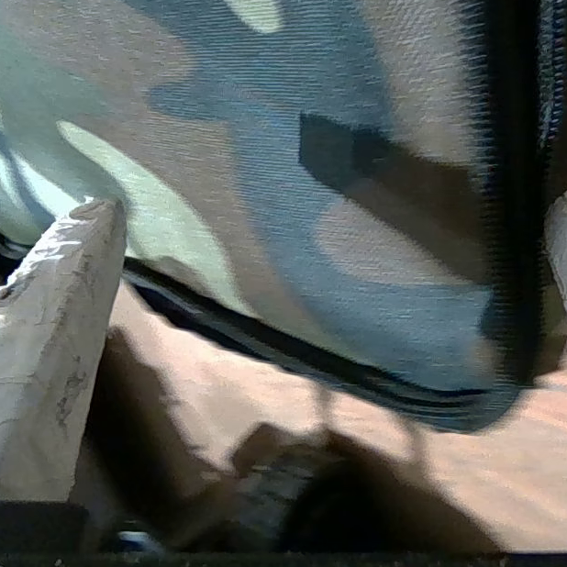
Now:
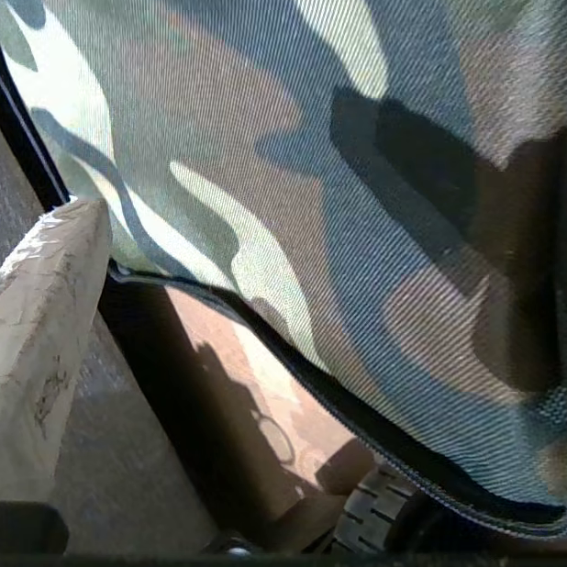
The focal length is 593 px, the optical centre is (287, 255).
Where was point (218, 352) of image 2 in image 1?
[131, 335]
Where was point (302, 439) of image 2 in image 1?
[213, 424]
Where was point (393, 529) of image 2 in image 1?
[291, 510]
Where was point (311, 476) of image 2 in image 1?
[223, 461]
